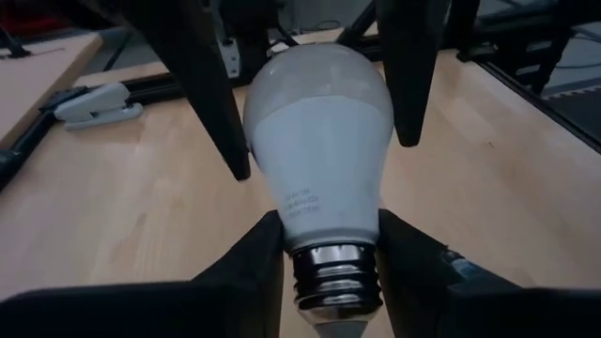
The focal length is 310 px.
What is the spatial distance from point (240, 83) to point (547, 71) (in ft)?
1.941

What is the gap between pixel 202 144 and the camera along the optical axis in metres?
0.423

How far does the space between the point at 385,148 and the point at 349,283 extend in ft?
0.158

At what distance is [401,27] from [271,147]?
0.057 metres

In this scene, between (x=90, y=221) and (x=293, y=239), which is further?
(x=90, y=221)

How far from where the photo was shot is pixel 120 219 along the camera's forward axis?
339 millimetres

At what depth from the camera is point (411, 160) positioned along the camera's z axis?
0.355 meters

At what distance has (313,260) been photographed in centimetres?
8.4

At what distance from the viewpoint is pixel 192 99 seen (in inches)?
4.00

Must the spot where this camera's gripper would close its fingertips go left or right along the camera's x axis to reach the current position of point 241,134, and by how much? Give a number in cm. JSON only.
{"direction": "left", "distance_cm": 3.2}

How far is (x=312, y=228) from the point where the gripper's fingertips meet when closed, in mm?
25

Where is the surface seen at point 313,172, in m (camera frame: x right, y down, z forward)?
(0.003, 0.000, 0.091)

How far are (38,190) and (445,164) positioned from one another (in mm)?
508

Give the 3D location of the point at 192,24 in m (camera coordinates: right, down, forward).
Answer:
(-0.035, -0.046, 0.094)

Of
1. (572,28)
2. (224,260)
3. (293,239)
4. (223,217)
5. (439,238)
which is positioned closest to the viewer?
(224,260)

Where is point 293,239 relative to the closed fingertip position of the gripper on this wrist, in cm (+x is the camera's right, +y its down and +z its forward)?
(-1.3, 0.1, -2.1)

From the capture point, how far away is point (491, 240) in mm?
271

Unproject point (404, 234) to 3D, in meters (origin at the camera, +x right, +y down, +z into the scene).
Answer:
(0.029, 0.018, 0.085)

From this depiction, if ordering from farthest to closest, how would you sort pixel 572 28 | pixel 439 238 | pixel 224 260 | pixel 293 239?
pixel 572 28 > pixel 439 238 > pixel 293 239 > pixel 224 260

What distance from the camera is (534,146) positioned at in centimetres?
34.8

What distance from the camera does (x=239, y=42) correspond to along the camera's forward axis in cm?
49.6

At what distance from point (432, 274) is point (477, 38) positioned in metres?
0.596

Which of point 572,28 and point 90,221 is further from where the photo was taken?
point 572,28

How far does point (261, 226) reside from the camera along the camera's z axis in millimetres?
89

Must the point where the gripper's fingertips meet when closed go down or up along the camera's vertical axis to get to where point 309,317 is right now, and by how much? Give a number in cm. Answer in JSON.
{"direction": "down", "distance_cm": 2.1}

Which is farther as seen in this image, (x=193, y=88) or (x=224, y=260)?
(x=193, y=88)

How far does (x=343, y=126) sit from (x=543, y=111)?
42.8 cm
